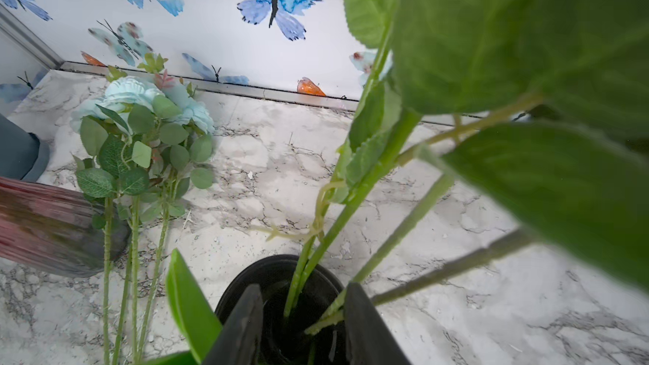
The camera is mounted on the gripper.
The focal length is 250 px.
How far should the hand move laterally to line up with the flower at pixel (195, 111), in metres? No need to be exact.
left 0.17 metres
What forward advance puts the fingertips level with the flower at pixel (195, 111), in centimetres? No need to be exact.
around 33 centimetres
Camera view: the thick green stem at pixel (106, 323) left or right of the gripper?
left
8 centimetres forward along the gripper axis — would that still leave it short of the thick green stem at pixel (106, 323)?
yes
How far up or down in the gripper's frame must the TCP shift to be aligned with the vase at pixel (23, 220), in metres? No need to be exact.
down 0.08 metres
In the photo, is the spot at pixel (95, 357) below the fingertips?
yes
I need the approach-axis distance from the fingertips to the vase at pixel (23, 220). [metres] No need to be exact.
around 0.14 metres
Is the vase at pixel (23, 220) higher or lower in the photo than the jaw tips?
higher
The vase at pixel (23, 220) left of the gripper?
yes
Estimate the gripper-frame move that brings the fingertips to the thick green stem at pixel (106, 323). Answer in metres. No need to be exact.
left 0.26 metres, down 0.24 metres, forward 0.14 metres
